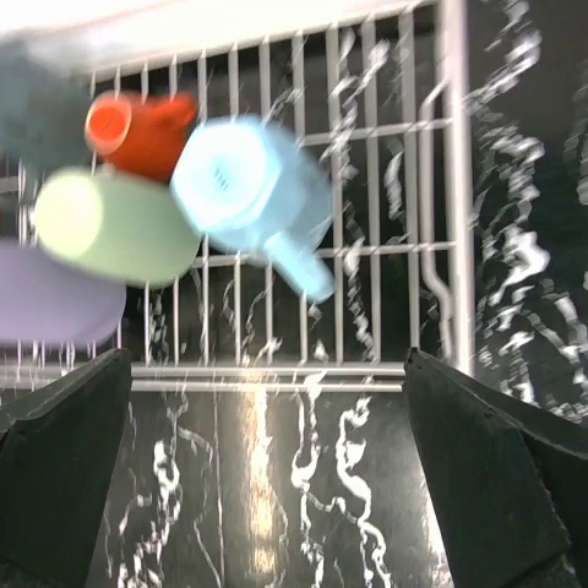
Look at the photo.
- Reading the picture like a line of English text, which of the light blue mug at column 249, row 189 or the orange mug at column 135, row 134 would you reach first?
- the orange mug
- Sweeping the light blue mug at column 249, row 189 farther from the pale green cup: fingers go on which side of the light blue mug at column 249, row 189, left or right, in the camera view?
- left
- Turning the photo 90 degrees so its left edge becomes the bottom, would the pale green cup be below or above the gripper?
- below
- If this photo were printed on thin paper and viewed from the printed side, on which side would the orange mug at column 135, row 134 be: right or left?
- left
